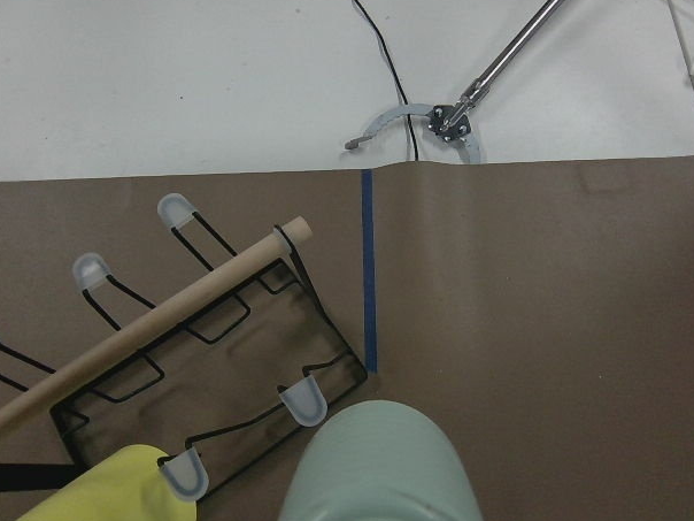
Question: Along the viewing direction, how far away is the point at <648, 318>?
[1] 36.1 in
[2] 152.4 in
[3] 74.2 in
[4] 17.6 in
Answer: 4

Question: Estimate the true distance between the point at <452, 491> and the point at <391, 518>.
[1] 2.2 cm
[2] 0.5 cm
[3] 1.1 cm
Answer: 1

